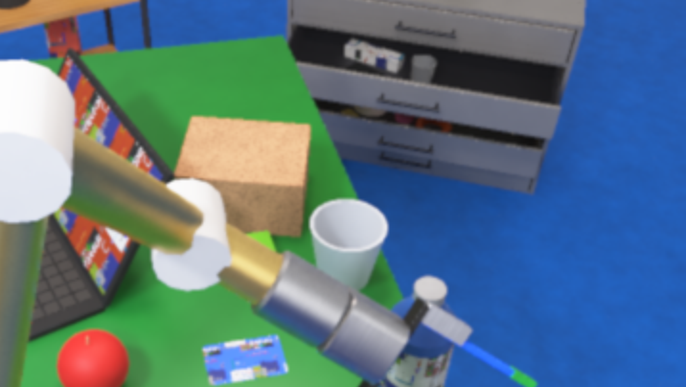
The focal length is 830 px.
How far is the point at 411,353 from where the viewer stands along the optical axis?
80.1 centimetres

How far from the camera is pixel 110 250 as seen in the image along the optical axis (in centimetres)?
93.1

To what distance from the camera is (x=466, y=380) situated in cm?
203.1

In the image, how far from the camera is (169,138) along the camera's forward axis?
1.199 metres

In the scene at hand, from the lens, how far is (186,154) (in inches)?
40.75

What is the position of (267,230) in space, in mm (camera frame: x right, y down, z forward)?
(-97, 48, 1039)

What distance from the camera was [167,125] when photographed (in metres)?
1.224

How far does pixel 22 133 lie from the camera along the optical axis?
378 millimetres

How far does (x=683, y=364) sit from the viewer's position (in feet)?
6.968

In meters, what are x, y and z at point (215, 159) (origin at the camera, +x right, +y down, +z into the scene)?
(-0.161, -0.042, 1.030)

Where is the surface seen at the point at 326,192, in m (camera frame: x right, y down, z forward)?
(-0.024, -0.001, 1.130)

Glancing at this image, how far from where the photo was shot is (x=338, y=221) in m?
1.003
